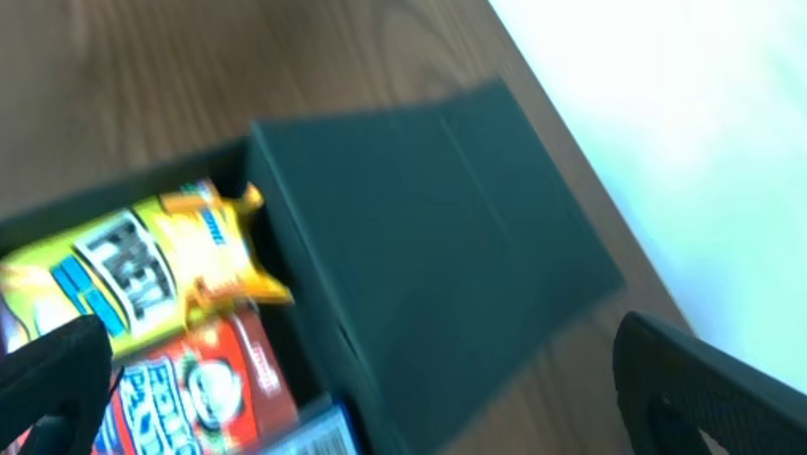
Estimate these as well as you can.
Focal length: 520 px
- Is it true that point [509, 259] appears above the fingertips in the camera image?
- yes
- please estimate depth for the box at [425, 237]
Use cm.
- 33.7 centimetres
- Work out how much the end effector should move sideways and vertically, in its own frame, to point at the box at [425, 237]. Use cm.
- 4.5 centimetres to the right / 11.1 centimetres down
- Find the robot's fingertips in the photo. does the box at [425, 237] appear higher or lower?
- higher
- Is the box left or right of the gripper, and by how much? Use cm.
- 4.5 centimetres to the right
